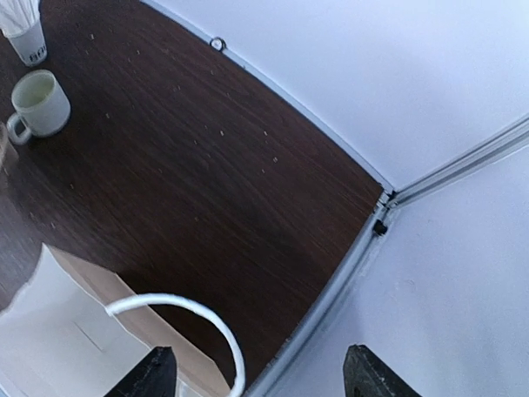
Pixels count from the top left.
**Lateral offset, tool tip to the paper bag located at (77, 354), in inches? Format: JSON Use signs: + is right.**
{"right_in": -9.1}

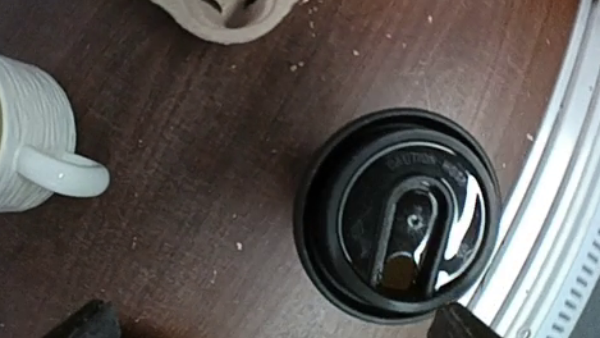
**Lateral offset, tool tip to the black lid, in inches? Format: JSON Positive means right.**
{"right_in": 1.8}

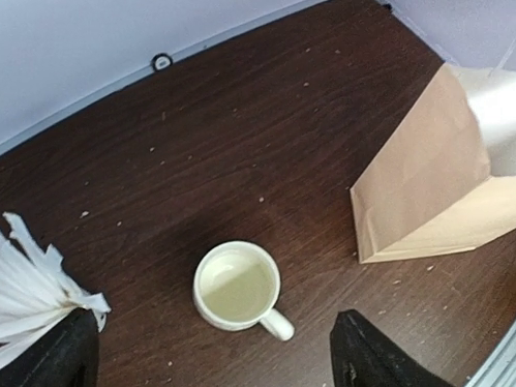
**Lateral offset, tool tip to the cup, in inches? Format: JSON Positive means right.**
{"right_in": 1.2}

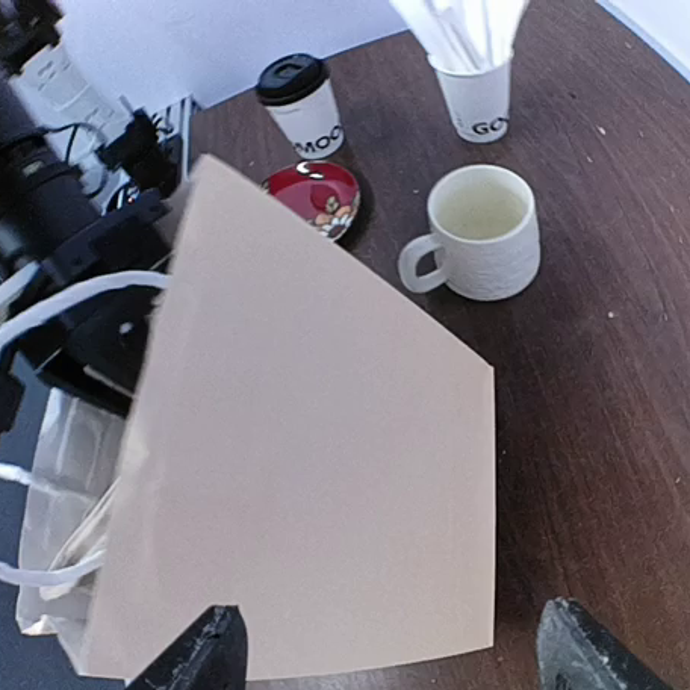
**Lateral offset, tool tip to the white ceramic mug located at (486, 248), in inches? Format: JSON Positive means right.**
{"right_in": 3.1}

